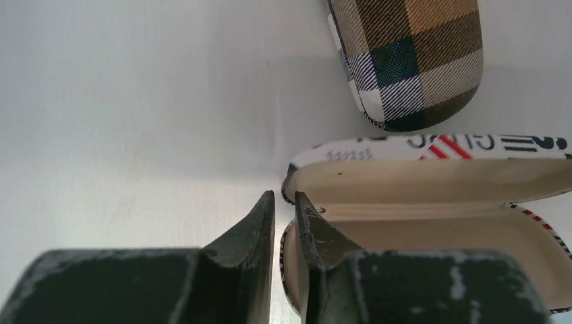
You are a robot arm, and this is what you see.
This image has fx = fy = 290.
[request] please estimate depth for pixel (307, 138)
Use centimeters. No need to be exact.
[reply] 16 centimeters
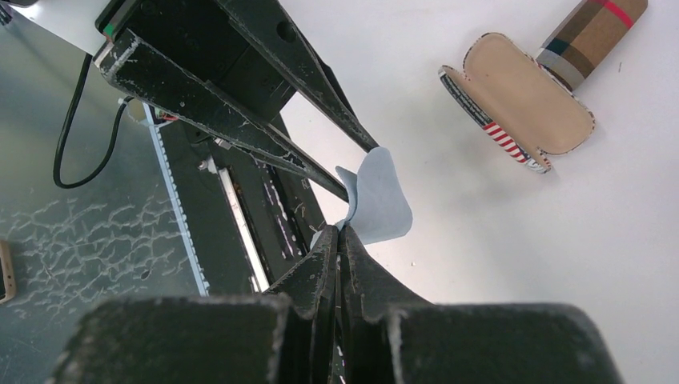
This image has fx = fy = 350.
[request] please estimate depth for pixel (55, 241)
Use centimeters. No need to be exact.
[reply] 44 centimeters
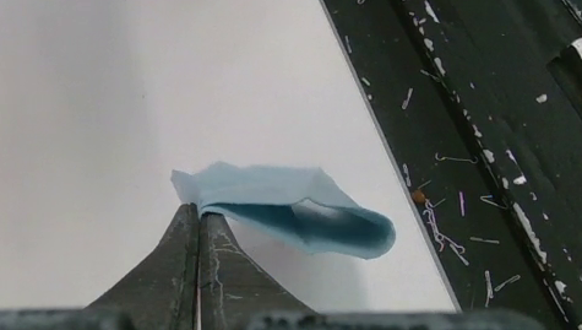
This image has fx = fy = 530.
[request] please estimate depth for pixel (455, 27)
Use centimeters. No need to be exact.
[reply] 28 centimeters
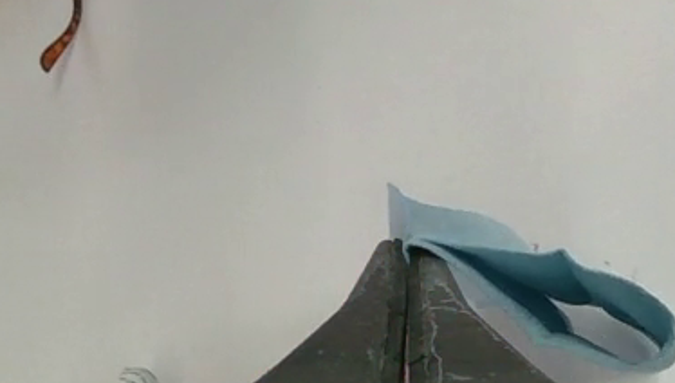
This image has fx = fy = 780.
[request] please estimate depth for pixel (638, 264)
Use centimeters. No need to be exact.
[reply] 25 centimeters
